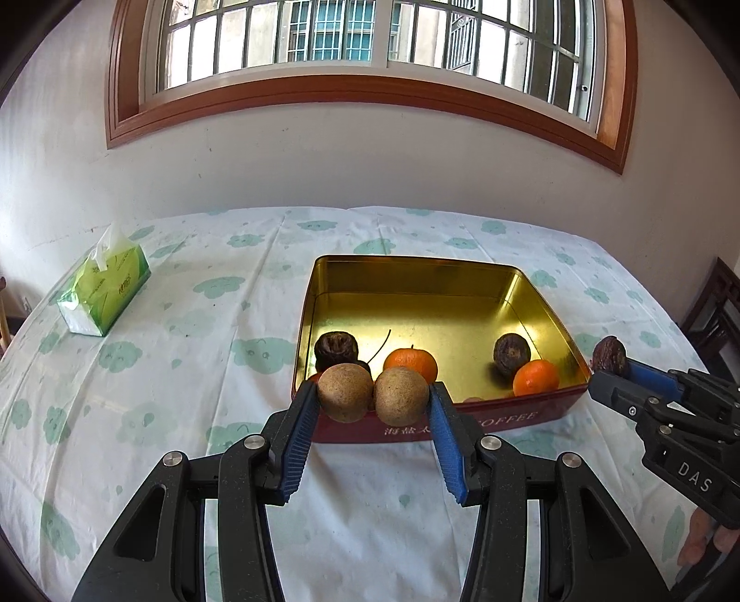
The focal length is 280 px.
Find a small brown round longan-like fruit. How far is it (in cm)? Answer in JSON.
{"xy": [345, 385], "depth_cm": 11.0}
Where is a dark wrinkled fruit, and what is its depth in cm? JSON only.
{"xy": [512, 352], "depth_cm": 23.6}
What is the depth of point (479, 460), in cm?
7.1
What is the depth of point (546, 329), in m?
0.253
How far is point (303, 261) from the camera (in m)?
0.371
